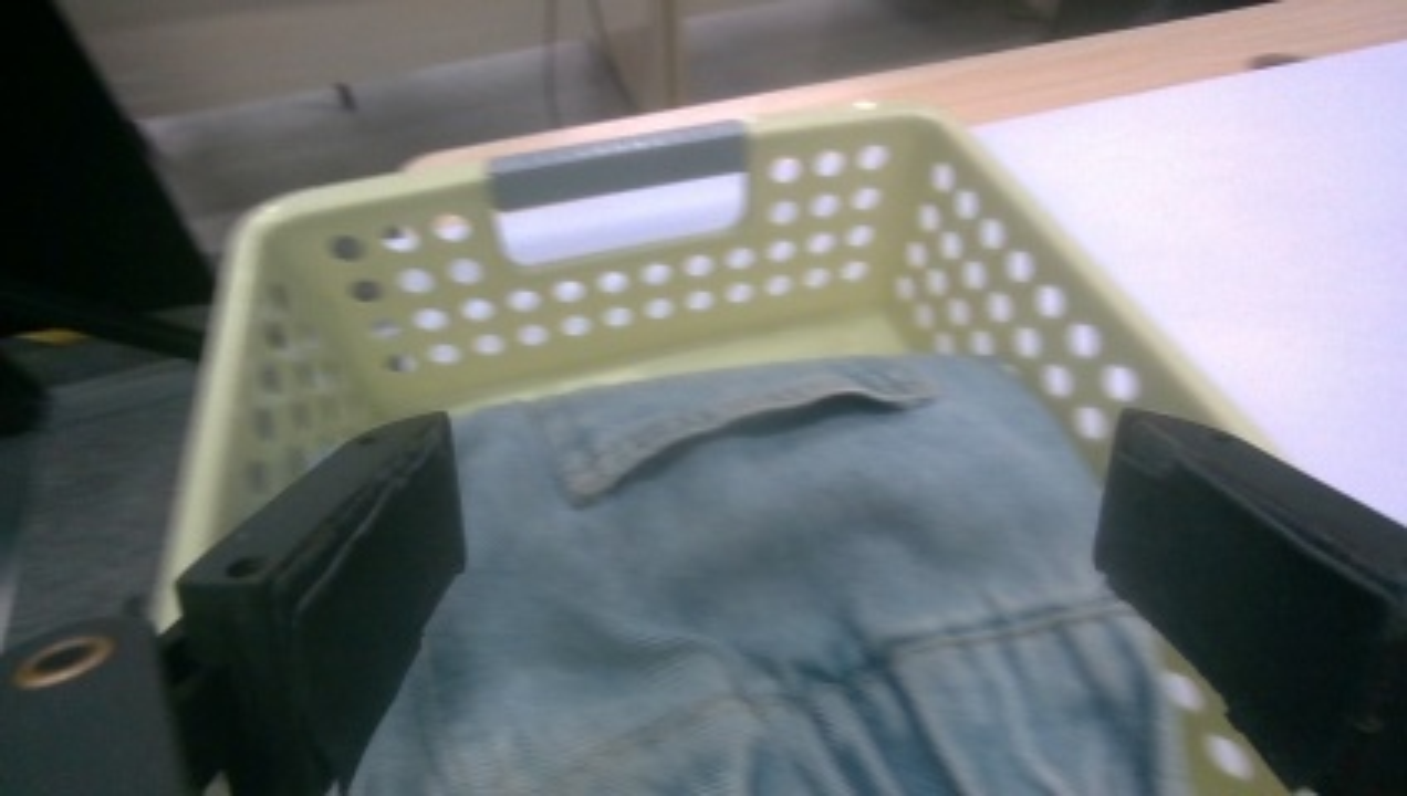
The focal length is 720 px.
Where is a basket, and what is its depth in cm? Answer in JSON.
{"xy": [768, 240], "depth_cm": 24.7}
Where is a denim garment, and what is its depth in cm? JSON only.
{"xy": [778, 605], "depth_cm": 16.1}
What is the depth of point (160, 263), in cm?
101.2
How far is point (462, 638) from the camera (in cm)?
15.4
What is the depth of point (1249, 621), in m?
0.072
